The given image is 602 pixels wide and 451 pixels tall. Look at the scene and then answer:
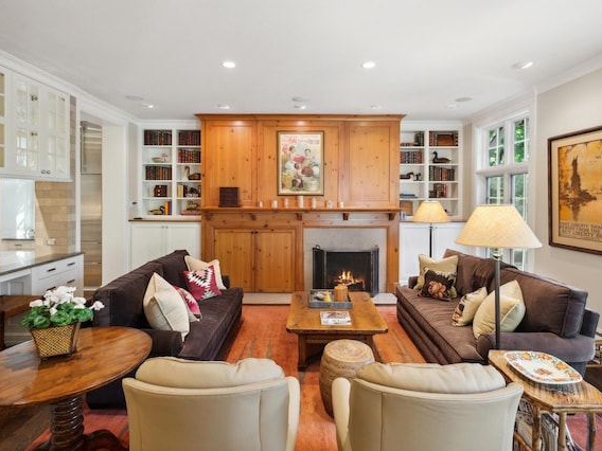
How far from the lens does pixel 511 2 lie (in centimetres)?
230

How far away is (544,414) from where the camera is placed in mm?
1689

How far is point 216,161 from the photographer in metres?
5.39

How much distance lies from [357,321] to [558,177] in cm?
270

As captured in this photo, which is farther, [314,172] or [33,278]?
[314,172]

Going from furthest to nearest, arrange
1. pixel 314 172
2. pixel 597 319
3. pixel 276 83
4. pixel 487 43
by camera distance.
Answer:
pixel 314 172
pixel 276 83
pixel 487 43
pixel 597 319

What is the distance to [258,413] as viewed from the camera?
1199 mm

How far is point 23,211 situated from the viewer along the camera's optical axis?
4.26m

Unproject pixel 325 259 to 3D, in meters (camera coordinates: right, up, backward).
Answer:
(0.39, -0.54, -5.32)

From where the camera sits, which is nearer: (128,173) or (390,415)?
(390,415)

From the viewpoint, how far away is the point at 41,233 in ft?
13.0

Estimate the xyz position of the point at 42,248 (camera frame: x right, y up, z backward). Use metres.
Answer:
(-3.00, -0.27, -4.00)

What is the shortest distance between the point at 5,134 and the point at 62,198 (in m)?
0.97

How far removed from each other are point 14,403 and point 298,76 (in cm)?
345

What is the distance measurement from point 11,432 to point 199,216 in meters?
3.78

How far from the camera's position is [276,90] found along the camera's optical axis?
415 cm

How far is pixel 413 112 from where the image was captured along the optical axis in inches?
203

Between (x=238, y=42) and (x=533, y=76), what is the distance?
311 cm

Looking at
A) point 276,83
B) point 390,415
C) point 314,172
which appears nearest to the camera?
point 390,415

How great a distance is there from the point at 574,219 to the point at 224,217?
14.6 ft

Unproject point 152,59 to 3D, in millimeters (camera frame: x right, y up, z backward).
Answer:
(-1415, 1576, -3263)

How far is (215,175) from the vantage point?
5395 mm

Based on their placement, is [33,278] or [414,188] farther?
[414,188]
